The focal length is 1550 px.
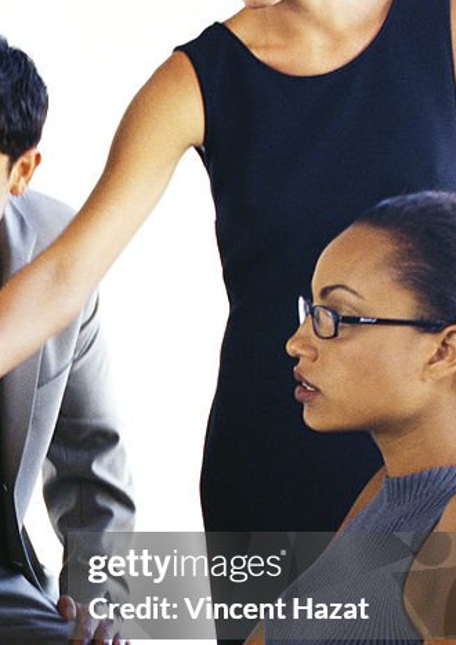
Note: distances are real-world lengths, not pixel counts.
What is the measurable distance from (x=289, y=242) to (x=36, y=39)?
2228 mm

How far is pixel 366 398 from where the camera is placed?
4.92ft

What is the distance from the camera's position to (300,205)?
217cm

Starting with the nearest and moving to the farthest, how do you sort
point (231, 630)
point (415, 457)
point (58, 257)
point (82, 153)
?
point (415, 457) → point (58, 257) → point (231, 630) → point (82, 153)

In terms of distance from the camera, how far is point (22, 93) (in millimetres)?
2254

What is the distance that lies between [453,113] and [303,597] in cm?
84

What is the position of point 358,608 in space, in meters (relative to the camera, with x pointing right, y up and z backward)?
(0.11, -0.25, -1.37)

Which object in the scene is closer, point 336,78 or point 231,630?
point 336,78

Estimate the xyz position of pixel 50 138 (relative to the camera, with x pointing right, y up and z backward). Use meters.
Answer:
(-0.49, 0.50, -4.25)

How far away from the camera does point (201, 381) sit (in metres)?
4.44

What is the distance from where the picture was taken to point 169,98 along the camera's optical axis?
7.18ft

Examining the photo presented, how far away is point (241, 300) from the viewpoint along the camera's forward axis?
7.47 feet

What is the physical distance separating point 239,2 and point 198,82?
242 centimetres

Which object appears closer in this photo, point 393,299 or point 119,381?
point 393,299

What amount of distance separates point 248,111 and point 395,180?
9.8 inches

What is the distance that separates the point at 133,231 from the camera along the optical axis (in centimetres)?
217

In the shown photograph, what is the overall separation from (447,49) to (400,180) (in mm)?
182

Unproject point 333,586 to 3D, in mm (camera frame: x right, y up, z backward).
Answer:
(99, -248, -1464)

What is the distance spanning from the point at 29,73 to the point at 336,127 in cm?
48

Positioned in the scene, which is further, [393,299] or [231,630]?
[231,630]

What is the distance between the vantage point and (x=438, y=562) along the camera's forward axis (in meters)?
1.32

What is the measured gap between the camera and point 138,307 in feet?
14.3

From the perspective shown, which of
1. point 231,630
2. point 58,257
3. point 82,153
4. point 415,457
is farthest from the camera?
point 82,153
